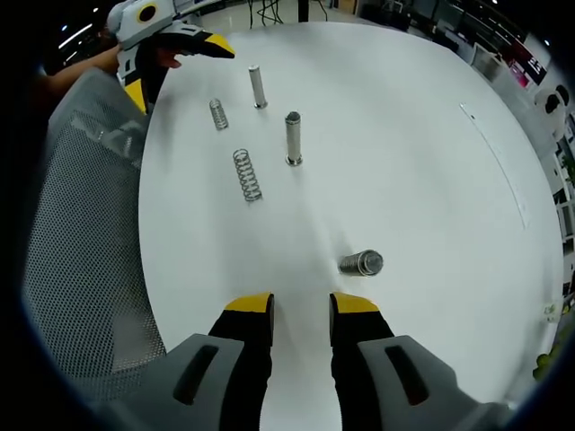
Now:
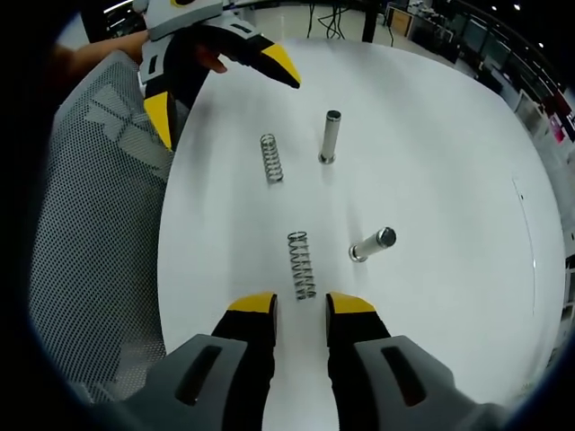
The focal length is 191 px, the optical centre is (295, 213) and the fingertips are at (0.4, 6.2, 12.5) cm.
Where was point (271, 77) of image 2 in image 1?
[213, 56]
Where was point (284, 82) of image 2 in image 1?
[222, 56]
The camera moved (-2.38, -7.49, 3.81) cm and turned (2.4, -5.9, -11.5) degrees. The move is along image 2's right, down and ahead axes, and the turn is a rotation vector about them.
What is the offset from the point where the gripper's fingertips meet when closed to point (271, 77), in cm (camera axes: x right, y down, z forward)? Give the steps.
Same point in image 1: (213, 56)
Lens distortion: too large to triangulate
Depth by eye: about 13.6 cm
Right of the camera: about -2.0 cm
Down from the camera: about -11.9 cm
From the fingertips = (right, down, depth) - fingertips = (-2.0, -11.9, 13.6) - (0.4, 6.2, 12.5) = (-2.4, -18.1, 1.1) cm
If I closed now, would that point be between the fingertips? no
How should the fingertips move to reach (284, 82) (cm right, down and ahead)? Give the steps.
Same point in image 1: (222, 56)
Lens distortion: too large to triangulate
Depth by eye: about 13.4 cm
Right of the camera: about -0.9 cm
Down from the camera: about -11.1 cm
From the fingertips = (right, down, depth) - fingertips = (-0.9, -11.1, 13.4) - (0.4, 6.2, 12.5) = (-1.3, -17.3, 0.9) cm
If I closed now, would that point be between the fingertips? no
